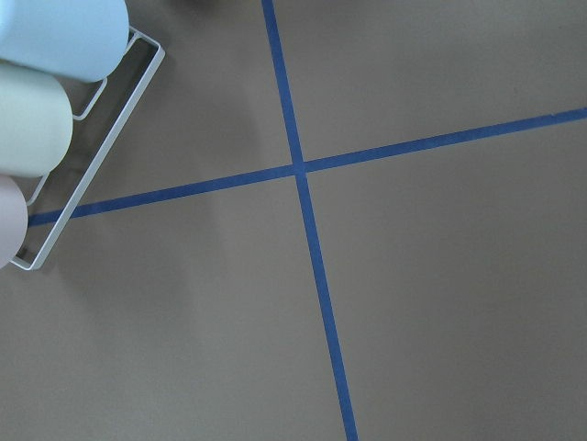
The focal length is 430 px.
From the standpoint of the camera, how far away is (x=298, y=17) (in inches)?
15.24

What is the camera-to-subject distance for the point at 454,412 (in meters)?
0.38

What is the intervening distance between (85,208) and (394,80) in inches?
11.85

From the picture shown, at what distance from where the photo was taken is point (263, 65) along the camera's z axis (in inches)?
15.21

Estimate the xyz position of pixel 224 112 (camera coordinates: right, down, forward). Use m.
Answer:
(-0.063, -0.100, 0.385)

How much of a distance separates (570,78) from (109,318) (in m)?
0.47

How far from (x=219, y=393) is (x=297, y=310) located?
101mm

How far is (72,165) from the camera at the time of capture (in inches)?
15.06

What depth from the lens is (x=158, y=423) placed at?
1.245ft

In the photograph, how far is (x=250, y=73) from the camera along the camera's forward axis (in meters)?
0.39

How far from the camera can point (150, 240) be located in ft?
1.26

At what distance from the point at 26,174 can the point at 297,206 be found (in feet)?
0.69

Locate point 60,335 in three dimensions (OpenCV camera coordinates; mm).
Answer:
(-209, 101, 381)

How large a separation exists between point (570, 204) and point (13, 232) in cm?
45.1

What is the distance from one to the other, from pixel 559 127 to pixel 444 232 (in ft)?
0.47

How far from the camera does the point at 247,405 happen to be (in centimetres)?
38.0

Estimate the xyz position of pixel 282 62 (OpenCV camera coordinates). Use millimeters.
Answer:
(-11, -145, 386)

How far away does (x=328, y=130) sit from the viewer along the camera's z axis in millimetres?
385
